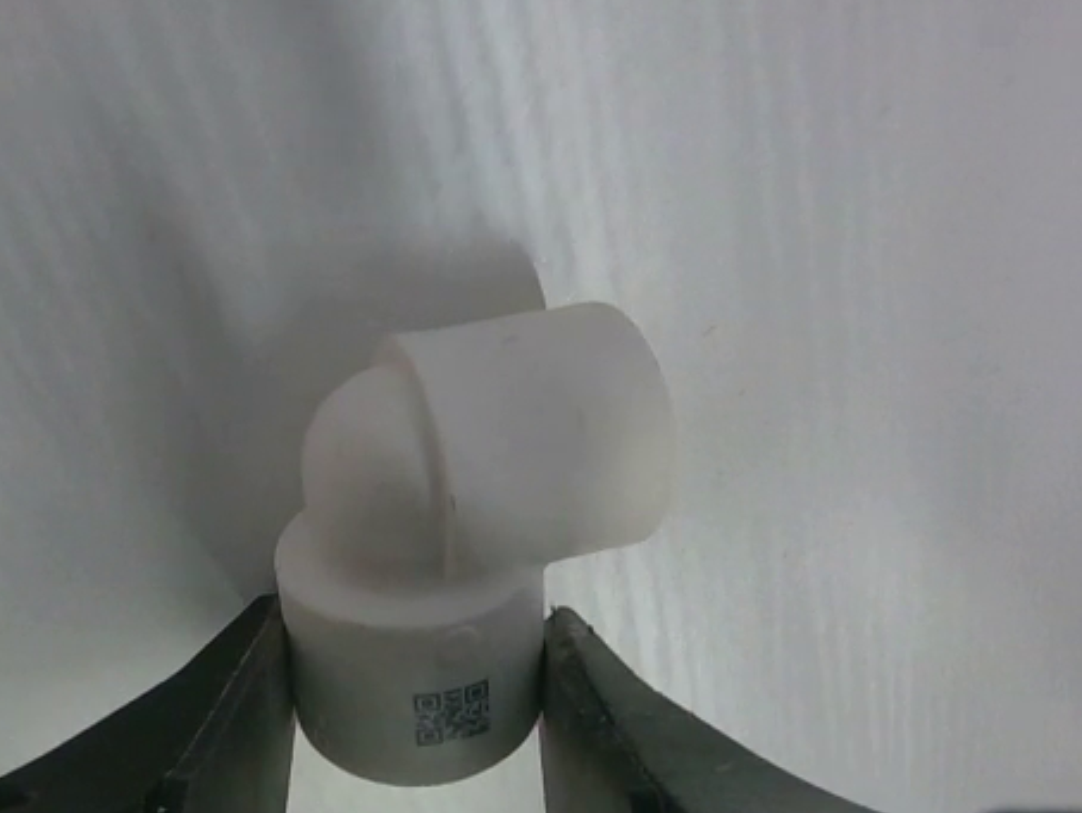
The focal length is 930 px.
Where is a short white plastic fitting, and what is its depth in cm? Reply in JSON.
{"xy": [499, 449], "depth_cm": 11.2}
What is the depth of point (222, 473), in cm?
13.4
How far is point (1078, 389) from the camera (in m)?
0.177
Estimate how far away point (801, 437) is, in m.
0.163
